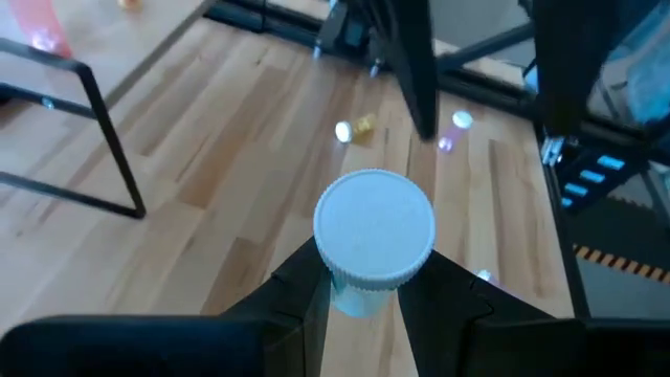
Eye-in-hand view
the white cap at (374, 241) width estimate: 2.7 centimeters
